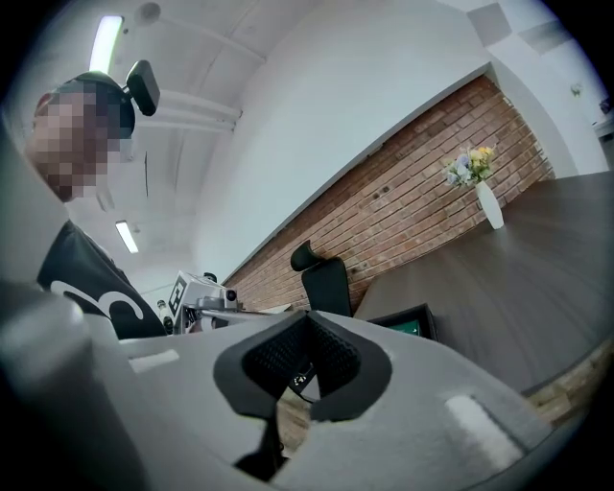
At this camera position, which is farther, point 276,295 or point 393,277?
point 276,295

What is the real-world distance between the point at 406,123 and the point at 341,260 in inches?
33.43

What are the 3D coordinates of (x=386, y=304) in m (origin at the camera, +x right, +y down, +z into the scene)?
(0.305, 0.240, 0.501)

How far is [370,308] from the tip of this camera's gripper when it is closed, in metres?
0.558

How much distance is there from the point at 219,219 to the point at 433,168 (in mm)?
2197

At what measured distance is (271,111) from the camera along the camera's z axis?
0.937 m

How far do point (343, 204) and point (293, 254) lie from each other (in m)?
0.527

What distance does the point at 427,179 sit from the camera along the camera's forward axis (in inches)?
23.86

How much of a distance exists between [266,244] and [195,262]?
3.032 m

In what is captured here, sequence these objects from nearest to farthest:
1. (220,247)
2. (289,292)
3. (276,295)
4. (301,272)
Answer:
(301,272), (289,292), (276,295), (220,247)

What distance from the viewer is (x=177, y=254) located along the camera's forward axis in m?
2.912

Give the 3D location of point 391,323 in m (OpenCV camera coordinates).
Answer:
(0.191, 0.184, 0.278)

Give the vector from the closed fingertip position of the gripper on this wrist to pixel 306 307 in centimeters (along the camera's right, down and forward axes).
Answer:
(-0.7, 57.1, 123.1)

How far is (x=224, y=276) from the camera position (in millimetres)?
2058

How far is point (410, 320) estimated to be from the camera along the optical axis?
0.837ft

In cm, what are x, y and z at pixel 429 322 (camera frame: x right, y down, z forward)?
(21.9, 14.4, 19.6)

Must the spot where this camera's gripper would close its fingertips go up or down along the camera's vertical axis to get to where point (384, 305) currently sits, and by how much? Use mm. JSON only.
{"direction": "down", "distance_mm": 192}

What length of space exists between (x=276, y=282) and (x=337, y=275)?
0.868m

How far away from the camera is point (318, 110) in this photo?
73.4cm

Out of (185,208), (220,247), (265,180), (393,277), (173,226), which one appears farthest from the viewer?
(173,226)

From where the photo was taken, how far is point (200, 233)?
237.4 centimetres

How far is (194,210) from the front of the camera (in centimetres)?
238.3

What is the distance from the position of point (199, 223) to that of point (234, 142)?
5.975 ft

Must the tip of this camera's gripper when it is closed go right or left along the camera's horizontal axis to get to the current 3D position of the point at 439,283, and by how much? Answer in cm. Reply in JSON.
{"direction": "right", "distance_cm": 46.1}

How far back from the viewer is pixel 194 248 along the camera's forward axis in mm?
2965

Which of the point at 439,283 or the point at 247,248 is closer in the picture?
the point at 439,283
